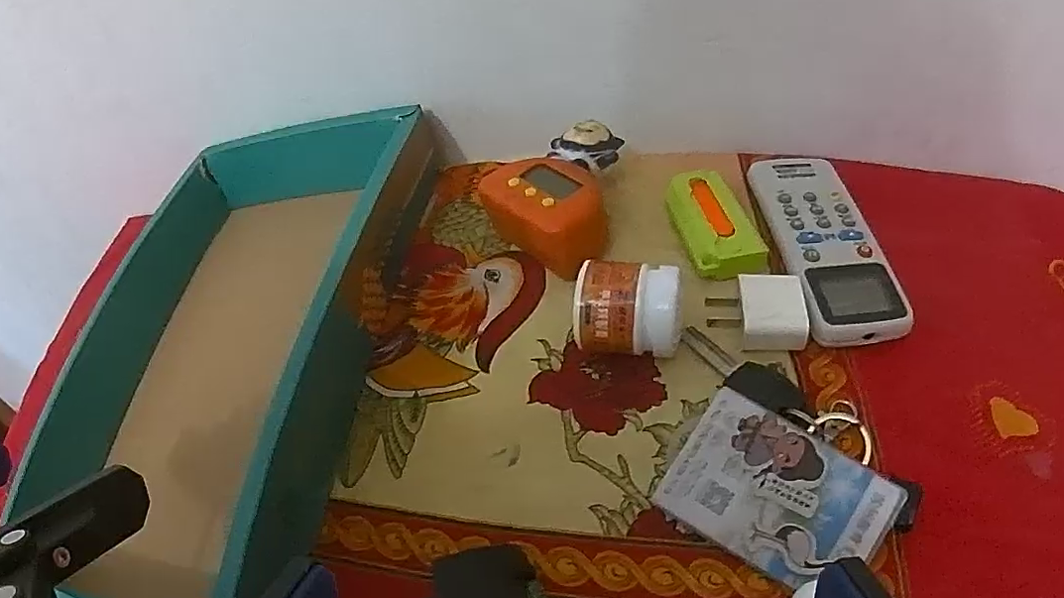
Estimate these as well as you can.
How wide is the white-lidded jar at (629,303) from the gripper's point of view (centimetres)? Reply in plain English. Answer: Edge to edge, the white-lidded jar at (629,303) spans 4.3cm.
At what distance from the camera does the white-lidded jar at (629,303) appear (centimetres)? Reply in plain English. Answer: The camera is separated from the white-lidded jar at (629,303) by 24.8cm.
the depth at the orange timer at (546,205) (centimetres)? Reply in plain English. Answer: The camera is separated from the orange timer at (546,205) by 28.4cm.
